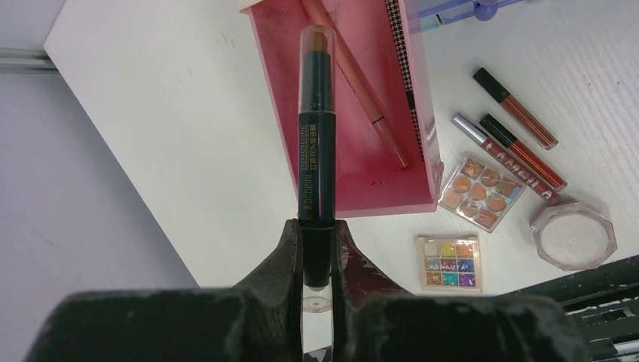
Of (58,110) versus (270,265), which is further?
(58,110)

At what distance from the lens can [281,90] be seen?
174 millimetres

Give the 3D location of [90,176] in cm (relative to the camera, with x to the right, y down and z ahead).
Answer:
(-42.2, -1.0, 58.0)

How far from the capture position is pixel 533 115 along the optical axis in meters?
0.320

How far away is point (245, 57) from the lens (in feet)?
1.412

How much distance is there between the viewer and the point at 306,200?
0.407 feet

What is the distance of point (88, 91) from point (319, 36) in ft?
2.020

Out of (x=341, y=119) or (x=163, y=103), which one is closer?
(x=341, y=119)

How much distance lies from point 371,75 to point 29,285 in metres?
0.545

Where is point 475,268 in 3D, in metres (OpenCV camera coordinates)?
(0.177, 0.102, 0.382)

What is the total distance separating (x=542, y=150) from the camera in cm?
32.5

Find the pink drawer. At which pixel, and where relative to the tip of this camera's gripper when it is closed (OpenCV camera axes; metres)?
(354, 177), offset (0.022, -0.022, 0.067)

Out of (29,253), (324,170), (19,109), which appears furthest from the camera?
(19,109)

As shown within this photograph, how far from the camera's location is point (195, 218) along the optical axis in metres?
0.551

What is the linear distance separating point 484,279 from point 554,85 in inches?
8.80

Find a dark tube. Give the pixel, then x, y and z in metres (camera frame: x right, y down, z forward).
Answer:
(315, 143), at (-0.004, -0.015, 0.124)

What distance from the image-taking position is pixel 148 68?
50.0 centimetres

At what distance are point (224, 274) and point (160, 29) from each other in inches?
15.70

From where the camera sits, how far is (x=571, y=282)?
1.149 feet
